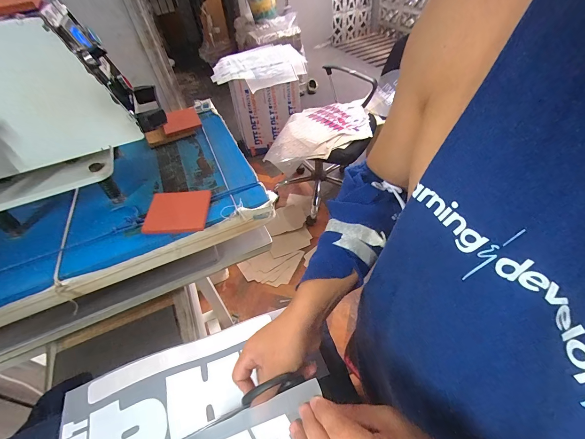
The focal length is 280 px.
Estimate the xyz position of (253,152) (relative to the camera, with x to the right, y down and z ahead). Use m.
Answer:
(-0.342, -0.584, 2.481)

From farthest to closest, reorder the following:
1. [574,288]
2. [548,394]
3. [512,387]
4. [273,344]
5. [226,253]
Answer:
[226,253] → [273,344] → [512,387] → [548,394] → [574,288]

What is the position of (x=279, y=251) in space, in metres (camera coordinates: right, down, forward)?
(-0.074, 0.185, 1.646)

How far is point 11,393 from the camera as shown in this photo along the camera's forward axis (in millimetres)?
863

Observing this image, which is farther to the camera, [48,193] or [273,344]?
[48,193]

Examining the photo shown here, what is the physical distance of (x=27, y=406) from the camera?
2.905 ft

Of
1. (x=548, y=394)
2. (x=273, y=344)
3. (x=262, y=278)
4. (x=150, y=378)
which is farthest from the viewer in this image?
(x=262, y=278)

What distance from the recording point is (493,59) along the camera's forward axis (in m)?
0.18

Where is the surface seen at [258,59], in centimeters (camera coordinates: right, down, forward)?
(-24.4, -115.3, 203.6)

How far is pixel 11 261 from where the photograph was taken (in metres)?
0.40

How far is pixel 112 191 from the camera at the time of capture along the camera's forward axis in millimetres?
467

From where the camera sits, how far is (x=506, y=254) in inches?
7.10

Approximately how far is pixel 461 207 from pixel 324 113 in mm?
1623

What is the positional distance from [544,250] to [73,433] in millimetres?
525

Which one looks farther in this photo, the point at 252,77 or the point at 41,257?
the point at 252,77

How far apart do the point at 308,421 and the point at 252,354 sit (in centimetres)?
10.8

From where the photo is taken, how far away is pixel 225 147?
57.4 cm

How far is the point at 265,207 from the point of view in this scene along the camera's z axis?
17.74 inches

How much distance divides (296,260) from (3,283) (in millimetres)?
1314

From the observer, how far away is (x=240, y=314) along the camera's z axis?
4.553 ft

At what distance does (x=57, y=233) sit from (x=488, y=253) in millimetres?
546

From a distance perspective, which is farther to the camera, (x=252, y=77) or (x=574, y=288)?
(x=252, y=77)

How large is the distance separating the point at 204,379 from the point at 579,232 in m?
0.41
